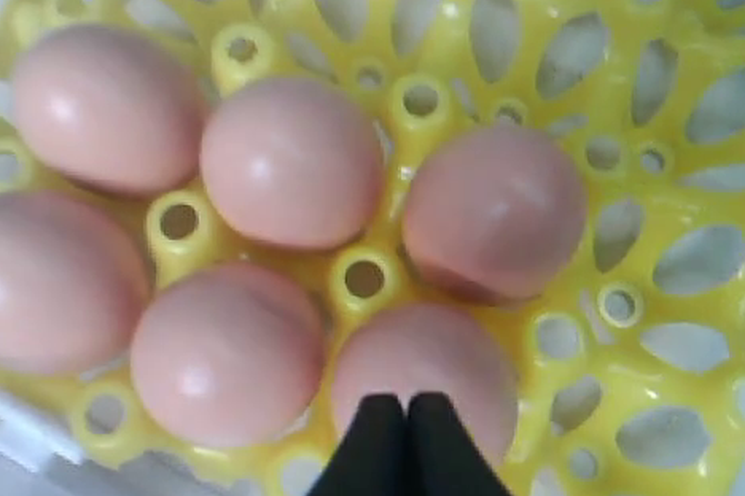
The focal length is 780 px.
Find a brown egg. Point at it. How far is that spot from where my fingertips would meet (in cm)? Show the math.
Where the fingertips would meet: pixel (406, 454), depth ≈ 12.0 cm
Brown egg: pixel (293, 158), depth ≈ 17.2 cm
Ahead = object depth − fingertip depth = 17.2 − 12.0 = 5.2 cm
Right of the fingertips ≈ -2.4 cm
Down from the fingertips ≈ -5.1 cm
Total distance = √(ahead² + right² + down²) = √(5.2² + (-2.4)² + (-5.1)²) = 7.7 cm
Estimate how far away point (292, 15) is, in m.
0.216
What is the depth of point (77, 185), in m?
0.188
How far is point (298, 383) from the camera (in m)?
0.171
